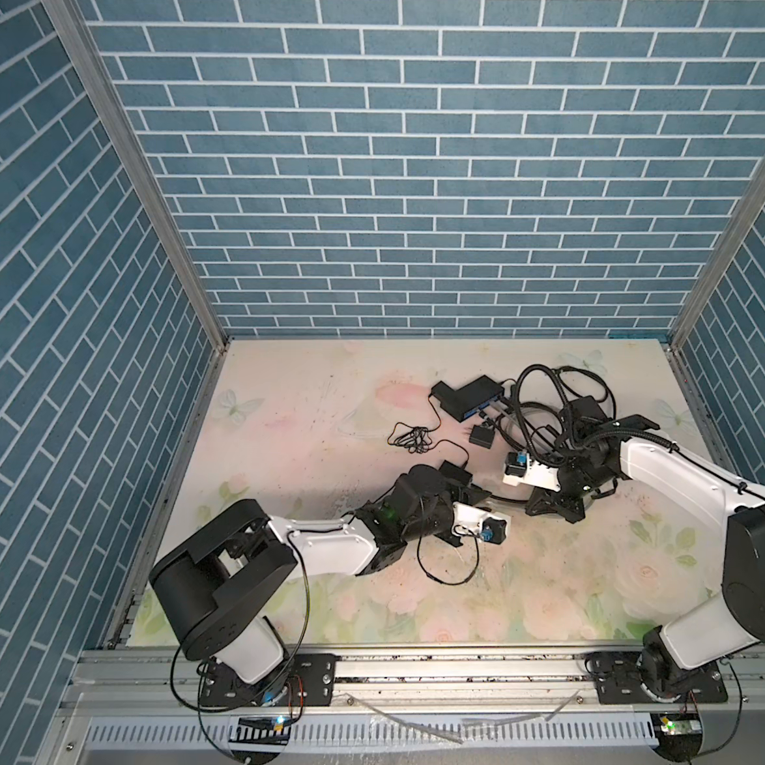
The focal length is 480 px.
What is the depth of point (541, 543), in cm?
90.1
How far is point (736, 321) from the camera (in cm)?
105.0
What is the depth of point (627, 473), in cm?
64.1
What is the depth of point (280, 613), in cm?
82.3
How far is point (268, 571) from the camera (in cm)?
45.1
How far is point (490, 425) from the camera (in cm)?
105.0
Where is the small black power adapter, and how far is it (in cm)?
(481, 435), 103.7 cm
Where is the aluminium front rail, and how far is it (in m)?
(487, 683), 0.765 m
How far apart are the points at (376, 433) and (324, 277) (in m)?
0.39
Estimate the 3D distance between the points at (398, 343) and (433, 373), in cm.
14.1
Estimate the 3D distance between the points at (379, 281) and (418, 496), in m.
0.63
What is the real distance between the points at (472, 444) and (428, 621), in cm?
36.4
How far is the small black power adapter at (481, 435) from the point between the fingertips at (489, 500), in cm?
21.3
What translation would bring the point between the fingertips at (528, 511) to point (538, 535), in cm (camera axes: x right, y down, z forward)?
3.2, 6.1, 5.8
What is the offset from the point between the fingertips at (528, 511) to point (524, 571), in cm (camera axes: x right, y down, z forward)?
-0.3, 11.4, 1.5
